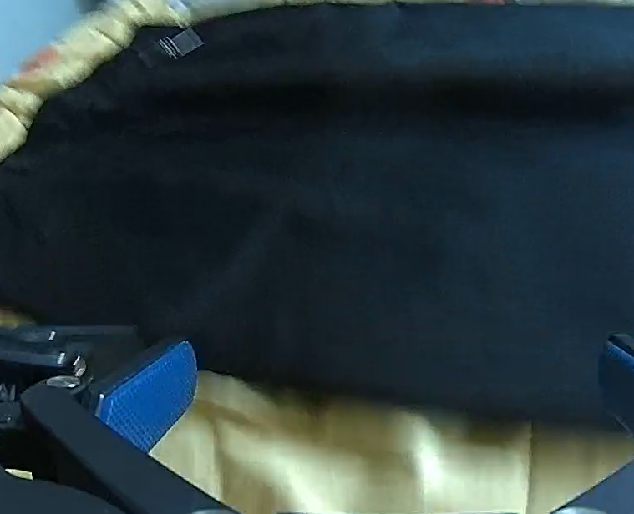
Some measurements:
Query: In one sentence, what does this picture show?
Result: A gripper with blue-tipped fingers is positioned over a large dark piece of material with yellowish fabric around it.
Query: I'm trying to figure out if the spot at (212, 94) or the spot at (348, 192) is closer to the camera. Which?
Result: the spot at (348, 192)
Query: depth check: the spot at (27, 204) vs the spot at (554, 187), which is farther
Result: the spot at (27, 204)
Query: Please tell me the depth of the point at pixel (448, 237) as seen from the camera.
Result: 0.24 m
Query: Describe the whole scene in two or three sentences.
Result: A large piece of dark, nearly black material fills most of the view, with shiny golden-yellow fabric along the bottom and more yellowish material along the upper edge. Black gripper parts with blue tips reach in from the lower left and lower right. The picture is somewhat blurry.
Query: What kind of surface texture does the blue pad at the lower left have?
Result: A fine, dotted grid-like texture
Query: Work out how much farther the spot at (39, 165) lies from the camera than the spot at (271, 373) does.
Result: 0.14 m
